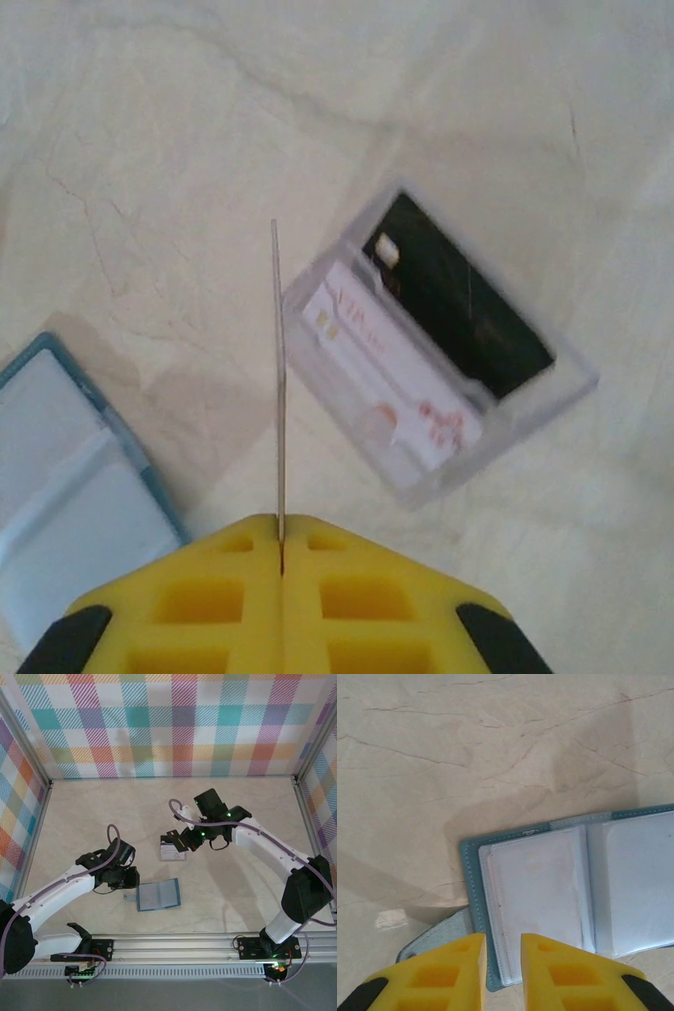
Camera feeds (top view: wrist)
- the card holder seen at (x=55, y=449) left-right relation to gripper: left
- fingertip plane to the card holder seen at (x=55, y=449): 15.8 centimeters
